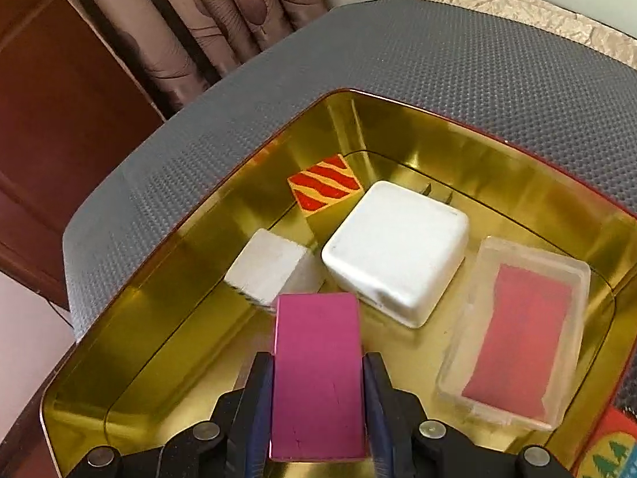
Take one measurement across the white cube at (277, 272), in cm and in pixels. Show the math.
Actual size ≈ 3.2 cm
Endpoints: (256, 304), (298, 243)
Size in the image = √((298 − 256)² + (304 − 243)²) = 74 px
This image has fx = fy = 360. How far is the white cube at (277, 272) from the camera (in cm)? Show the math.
Distance = focal length × actual size ÷ size in the image = 360 × 3.2 ÷ 74 = 15.6 cm
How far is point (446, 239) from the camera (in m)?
0.144
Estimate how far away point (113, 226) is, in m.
0.292
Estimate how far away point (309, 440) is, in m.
0.102
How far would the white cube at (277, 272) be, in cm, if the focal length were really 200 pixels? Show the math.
Distance = focal length × actual size ÷ size in the image = 200 × 3.2 ÷ 74 = 8.6 cm
